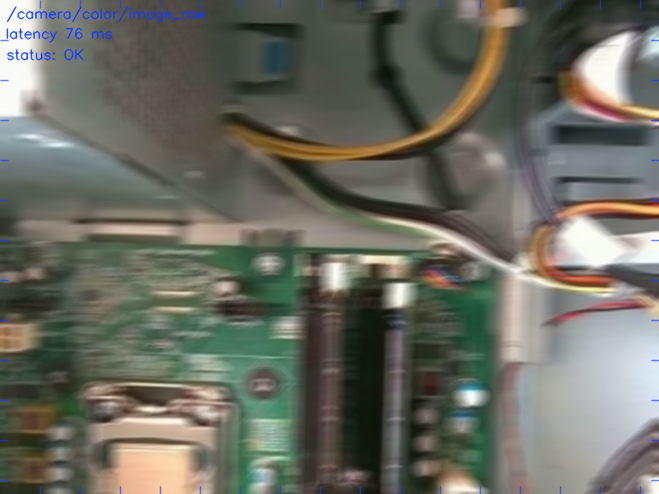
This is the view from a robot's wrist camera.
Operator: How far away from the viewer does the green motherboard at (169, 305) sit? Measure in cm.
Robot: Approx. 20cm.
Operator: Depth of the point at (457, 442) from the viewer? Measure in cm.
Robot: Approx. 20cm.
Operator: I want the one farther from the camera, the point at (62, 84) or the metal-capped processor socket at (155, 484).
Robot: The metal-capped processor socket at (155, 484).
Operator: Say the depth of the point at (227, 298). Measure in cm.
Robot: Approx. 20cm.
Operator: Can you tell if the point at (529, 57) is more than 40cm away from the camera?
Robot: No.
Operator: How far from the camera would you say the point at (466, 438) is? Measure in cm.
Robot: Approx. 20cm.
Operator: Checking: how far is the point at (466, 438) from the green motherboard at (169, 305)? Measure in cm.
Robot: Approx. 11cm.
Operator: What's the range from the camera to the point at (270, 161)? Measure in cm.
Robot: Approx. 20cm.
